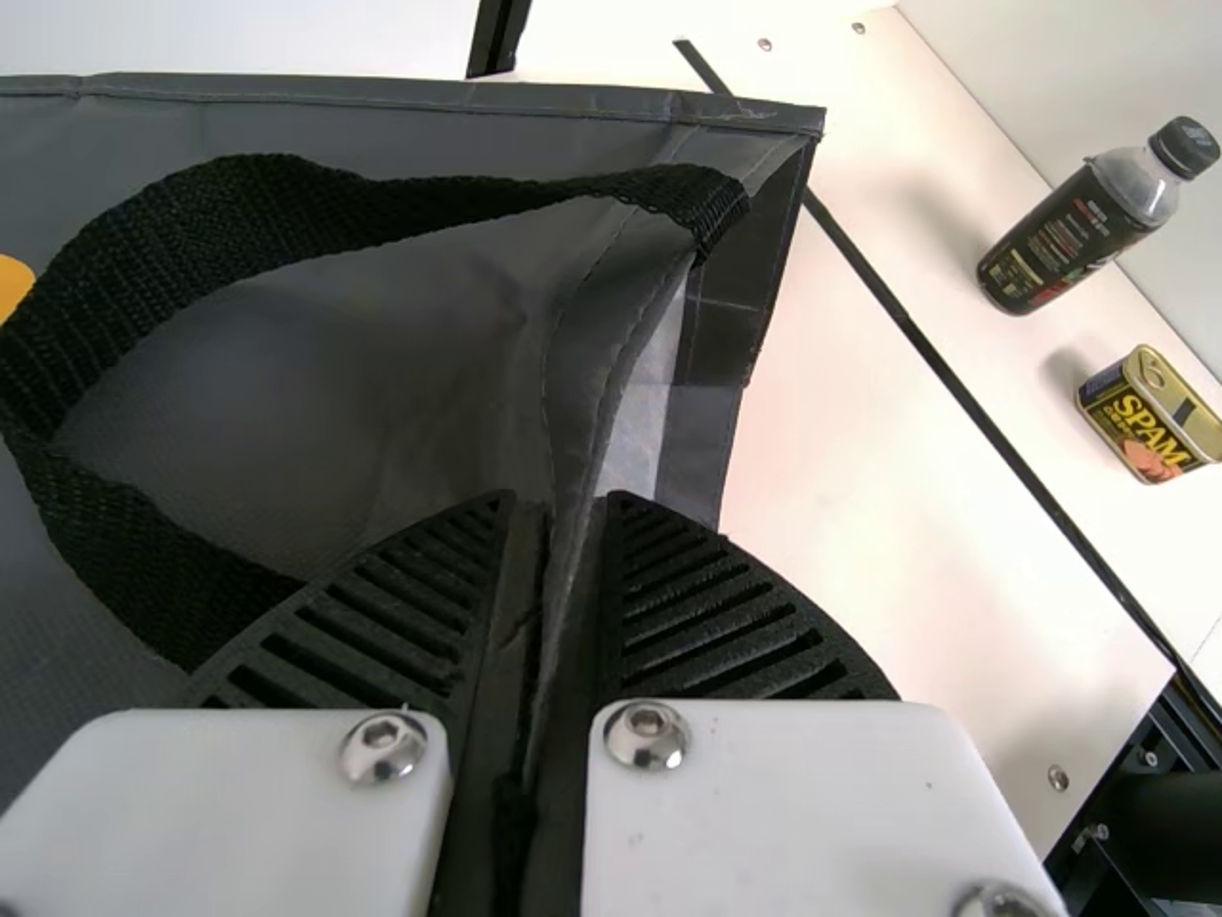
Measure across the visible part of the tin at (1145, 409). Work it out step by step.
Real size ≈ 9.4 cm
Edges: (1108, 367), (1196, 468)
Size in pixels = √((1196 − 1108)² + (468 − 367)²) = 134 px
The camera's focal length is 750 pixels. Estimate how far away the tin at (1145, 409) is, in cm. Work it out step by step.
Distance from the camera = focal length × real size ÷ size in pixels = 750 × 9.4 ÷ 134 = 52.6 cm
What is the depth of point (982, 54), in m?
0.72
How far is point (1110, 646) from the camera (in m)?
0.49
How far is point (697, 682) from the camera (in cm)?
8.6
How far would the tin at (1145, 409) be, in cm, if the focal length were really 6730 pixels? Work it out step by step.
Distance from the camera = focal length × real size ÷ size in pixels = 6730 × 9.4 ÷ 134 = 472.1 cm
